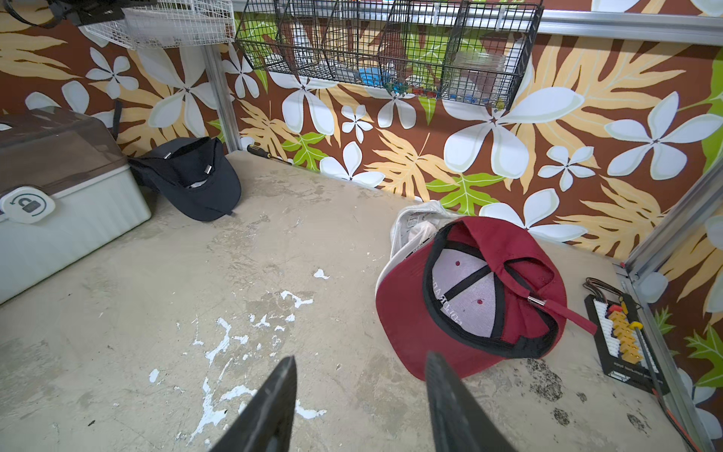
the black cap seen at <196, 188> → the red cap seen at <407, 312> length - 53.8 cm
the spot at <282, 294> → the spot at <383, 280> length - 19.5 cm
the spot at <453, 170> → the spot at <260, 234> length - 49.6 cm
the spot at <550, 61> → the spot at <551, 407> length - 53.4 cm
